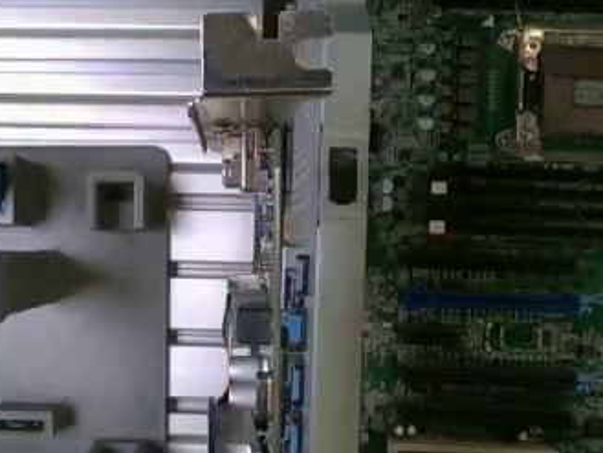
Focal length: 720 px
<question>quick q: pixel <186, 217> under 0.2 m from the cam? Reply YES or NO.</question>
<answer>NO</answer>
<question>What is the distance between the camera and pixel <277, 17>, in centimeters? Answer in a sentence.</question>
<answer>The distance between the lens and pixel <277, 17> is 40.0 cm.</answer>
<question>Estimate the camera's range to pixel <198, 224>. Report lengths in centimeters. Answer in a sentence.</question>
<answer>The distance between the lens and pixel <198, 224> is 41.1 cm.</answer>
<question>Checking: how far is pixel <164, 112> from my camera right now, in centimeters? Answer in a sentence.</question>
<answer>The depth of pixel <164, 112> is 41.2 cm.</answer>
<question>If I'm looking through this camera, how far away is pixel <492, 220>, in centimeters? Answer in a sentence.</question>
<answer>Pixel <492, 220> appears at a camera distance of 40.9 cm.</answer>
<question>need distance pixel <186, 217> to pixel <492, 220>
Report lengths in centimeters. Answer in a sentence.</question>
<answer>The distance of pixel <186, 217> from pixel <492, 220> is about 16.8 cm.</answer>
